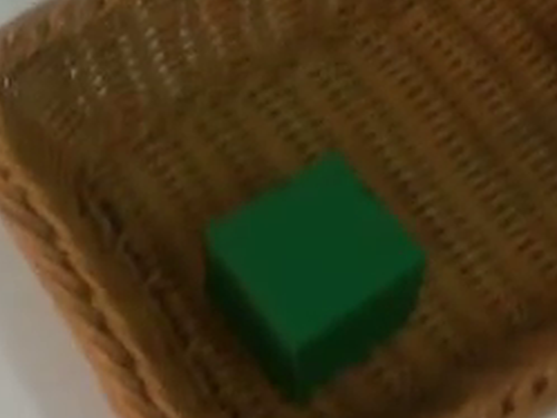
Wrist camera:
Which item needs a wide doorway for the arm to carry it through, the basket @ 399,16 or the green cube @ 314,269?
the basket

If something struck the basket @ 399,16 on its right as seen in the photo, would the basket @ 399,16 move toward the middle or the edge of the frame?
the middle

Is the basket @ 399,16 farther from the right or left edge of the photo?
left

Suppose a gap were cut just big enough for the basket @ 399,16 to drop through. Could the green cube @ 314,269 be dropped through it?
yes

